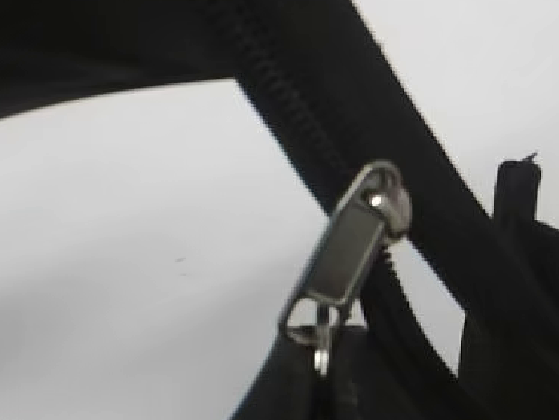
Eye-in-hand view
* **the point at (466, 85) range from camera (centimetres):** 42.6
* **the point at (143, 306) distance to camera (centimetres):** 37.7
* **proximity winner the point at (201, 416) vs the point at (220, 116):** point at (201, 416)
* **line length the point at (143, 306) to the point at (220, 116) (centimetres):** 12.9
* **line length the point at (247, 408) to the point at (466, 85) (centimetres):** 36.7
